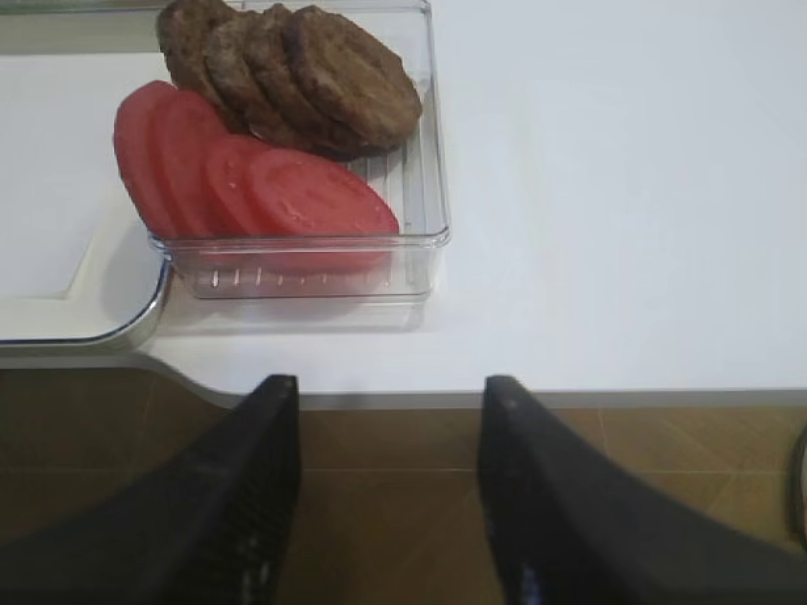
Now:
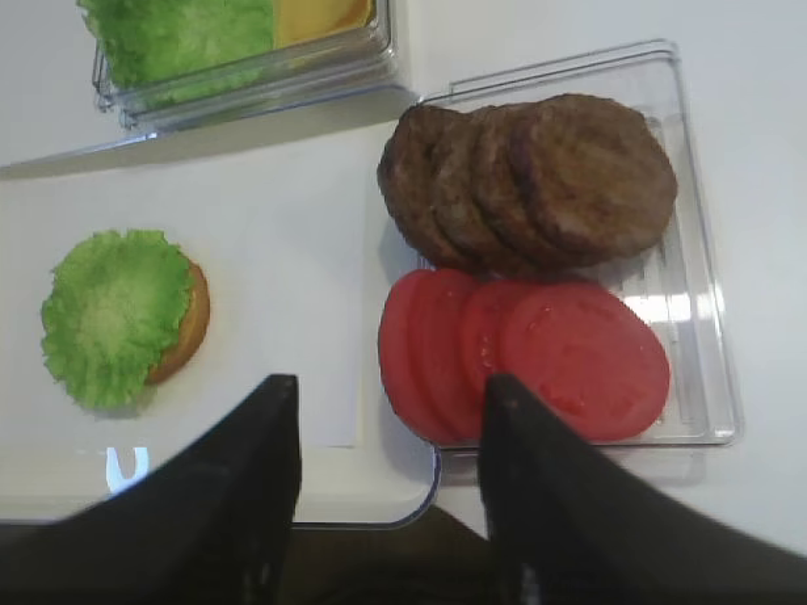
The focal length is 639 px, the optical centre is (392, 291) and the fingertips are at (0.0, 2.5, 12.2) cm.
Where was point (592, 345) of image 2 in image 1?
[335, 199]
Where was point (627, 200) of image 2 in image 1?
[380, 98]
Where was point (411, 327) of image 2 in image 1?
[154, 116]
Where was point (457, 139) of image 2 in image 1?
[239, 17]
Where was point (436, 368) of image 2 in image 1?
[175, 159]
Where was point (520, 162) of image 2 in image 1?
[291, 30]
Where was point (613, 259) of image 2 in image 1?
[362, 151]
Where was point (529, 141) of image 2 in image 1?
[302, 18]
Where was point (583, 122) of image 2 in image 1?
[351, 36]
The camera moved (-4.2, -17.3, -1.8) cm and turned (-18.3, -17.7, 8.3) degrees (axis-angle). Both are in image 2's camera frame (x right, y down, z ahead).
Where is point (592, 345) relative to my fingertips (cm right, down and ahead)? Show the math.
In image 1: (335, 199)
Lens distortion: small
Without the rotation = (335, 199) rotated by (18.3, 17.7, -8.3) degrees = (510, -37)
Shift in y = -37 - 345 = -382 px
Pixels from centre = -37 - 291 = -328 px
Depth = (focal length * move down - pixels from centre * move ahead) / shift = (639 * (-17.3) - (-328) * (-1.8)) / (-382) = (-11054.7 - 590.4) / (-382) = -11645.1 / (-382) = 30.5 cm
Right of the camera = (x - centre x) * depth / focal length = (592 - 392) * 30.5 / 639 = 9.5 cm
Down from the camera = (y - centre y) * depth / focal length = (345 - 291) * 30.5 / 639 = 2.6 cm
From the fingertips = (right, down, depth) - fingertips = (9.5, 2.6, 30.5) - (0.0, 2.5, 12.2) = (9.5, 0.1, 18.3) cm
Would closing now pinch that exact spot? no
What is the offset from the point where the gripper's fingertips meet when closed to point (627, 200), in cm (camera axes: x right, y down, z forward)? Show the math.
In image 1: (380, 98)
Lens distortion: small
Without the rotation = (380, 98) rotated by (18.3, 17.7, -8.3) degrees = (548, -184)
Shift in y = -184 - 200 = -384 px
Pixels from centre = -184 - 291 = -475 px
Depth = (focal length * move down - pixels from centre * move ahead) / shift = (639 * (-17.3) - (-475) * (-1.8)) / (-384) = (-11054.7 - 855) / (-384) = -11909.7 / (-384) = 31.0 cm
Right of the camera = (x - centre x) * depth / focal length = (627 - 392) * 31.0 / 639 = 11.4 cm
Down from the camera = (y - centre y) * depth / focal length = (200 - 291) * 31.0 / 639 = -4.4 cm
From the fingertips = (right, down, depth) - fingertips = (11.4, -4.4, 31.0) - (0.0, 2.5, 12.2) = (11.4, -6.9, 18.8) cm
Would closing now pinch that exact spot? no
